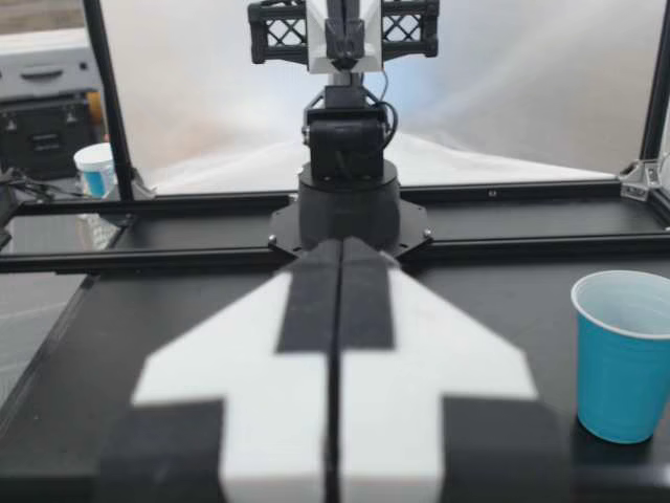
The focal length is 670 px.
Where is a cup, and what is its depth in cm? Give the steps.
Location: (623, 357)
Opposite edges: (620, 270), (620, 443)
Size in the image = 443 - 270 = 173 px
Physical size ≈ 14.0 cm
Depth = focal length × physical size / size in the image = 670 × 14.0 / 173 = 54.2 cm
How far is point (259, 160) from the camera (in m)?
1.018
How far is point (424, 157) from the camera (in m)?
1.053
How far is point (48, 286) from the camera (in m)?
0.786
